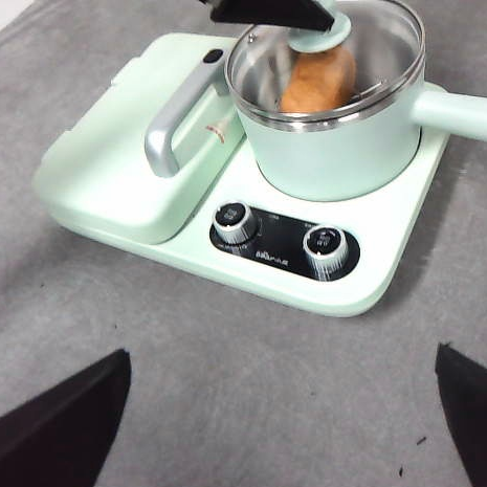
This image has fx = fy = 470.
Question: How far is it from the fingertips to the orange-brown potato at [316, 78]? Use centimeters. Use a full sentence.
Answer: From the fingertips, the distance to the orange-brown potato at [316, 78] comes to 29.8cm.

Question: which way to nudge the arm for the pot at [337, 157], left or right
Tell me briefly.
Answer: The pot at [337, 157] lies to the gripper's right.

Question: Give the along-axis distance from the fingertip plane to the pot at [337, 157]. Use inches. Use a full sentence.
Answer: Ignoring sideways offset, the pot at [337, 157] is ahead of the fingertips along the approach axis by 10.1in.

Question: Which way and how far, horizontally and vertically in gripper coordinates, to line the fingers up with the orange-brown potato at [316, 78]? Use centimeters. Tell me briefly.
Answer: It's 2.6cm right and 6.4cm up.

